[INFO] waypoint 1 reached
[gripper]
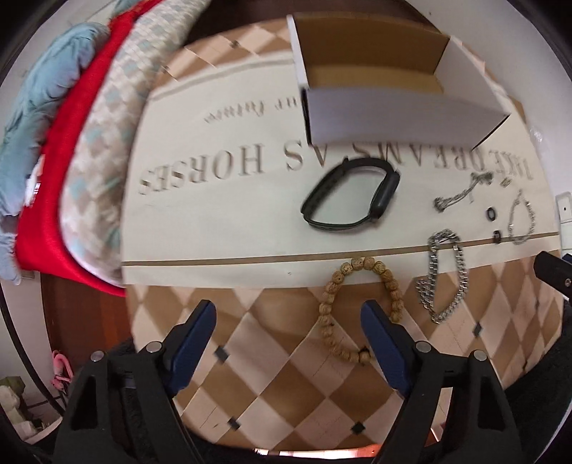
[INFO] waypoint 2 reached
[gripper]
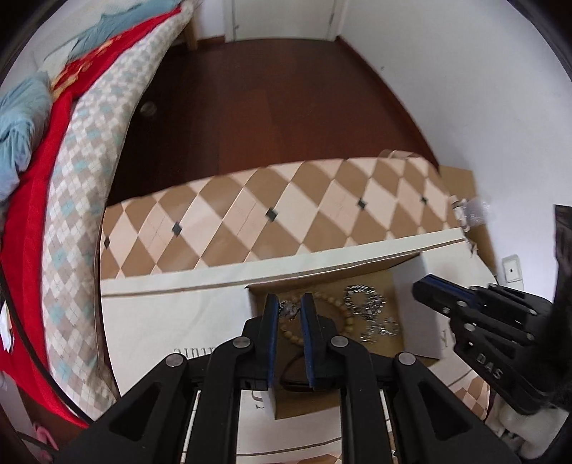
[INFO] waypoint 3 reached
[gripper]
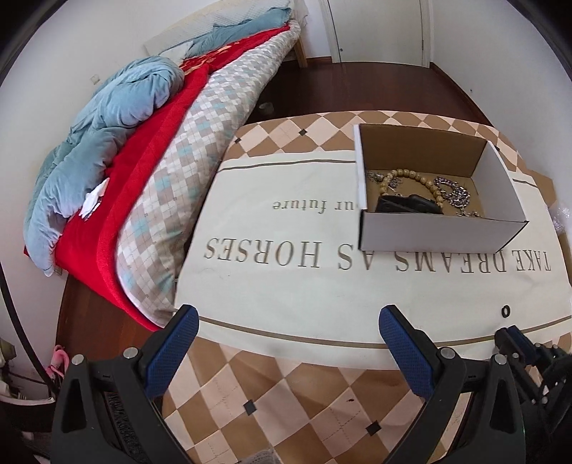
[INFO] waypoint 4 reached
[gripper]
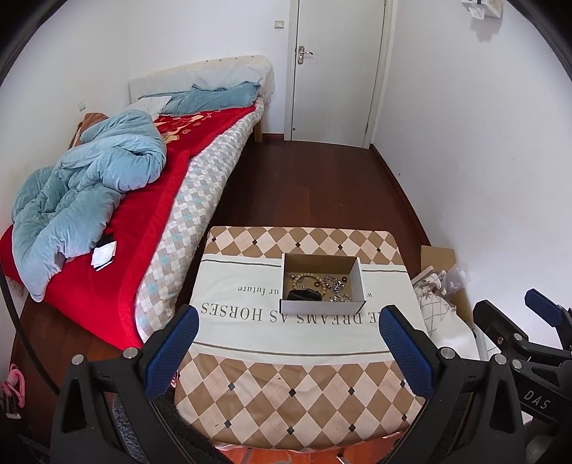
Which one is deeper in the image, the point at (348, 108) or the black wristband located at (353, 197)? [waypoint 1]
The black wristband located at (353, 197).

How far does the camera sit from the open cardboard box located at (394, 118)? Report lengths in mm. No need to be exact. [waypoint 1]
131 mm.

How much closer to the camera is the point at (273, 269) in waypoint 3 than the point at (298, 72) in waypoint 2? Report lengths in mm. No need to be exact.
817 mm.

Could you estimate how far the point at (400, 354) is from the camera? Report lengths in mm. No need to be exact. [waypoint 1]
67 mm.

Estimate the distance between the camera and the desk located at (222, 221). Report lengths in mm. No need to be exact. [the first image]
180 mm.

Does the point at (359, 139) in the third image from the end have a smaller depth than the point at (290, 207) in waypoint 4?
Yes.

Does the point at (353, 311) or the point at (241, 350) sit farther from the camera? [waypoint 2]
The point at (353, 311).

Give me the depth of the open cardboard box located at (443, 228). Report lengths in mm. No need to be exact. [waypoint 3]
154 mm.

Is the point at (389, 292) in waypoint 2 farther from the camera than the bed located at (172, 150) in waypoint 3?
No.

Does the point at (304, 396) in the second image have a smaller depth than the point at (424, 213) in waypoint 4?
Yes.

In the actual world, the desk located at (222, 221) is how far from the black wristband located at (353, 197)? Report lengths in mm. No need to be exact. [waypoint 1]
109 mm.

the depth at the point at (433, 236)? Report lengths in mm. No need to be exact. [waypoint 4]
1120 mm.

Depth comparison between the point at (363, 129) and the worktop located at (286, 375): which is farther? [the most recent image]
The point at (363, 129).

